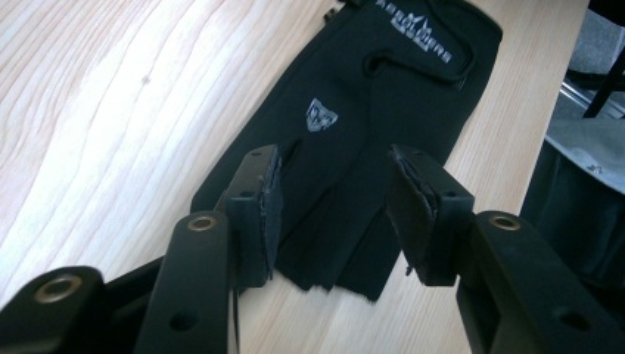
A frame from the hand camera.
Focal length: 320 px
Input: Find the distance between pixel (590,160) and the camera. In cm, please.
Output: 26.4 cm
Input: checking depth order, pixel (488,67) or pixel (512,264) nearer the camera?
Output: pixel (512,264)
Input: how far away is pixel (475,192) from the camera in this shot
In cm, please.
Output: 19.9 cm
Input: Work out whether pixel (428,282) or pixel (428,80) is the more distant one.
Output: pixel (428,80)
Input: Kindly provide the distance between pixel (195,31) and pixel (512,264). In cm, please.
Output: 19.2 cm
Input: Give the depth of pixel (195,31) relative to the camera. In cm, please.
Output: 18.5 cm
